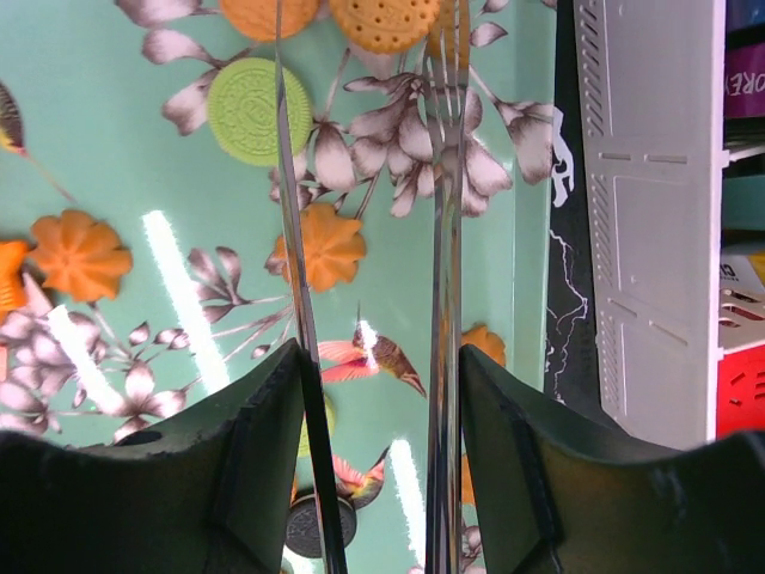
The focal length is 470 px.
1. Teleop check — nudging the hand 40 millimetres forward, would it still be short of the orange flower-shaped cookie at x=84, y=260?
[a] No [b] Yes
[b]
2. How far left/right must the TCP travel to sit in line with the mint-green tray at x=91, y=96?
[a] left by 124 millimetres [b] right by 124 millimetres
[a]
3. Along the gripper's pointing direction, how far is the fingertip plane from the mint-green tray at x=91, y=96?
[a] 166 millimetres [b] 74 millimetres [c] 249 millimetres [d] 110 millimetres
[d]
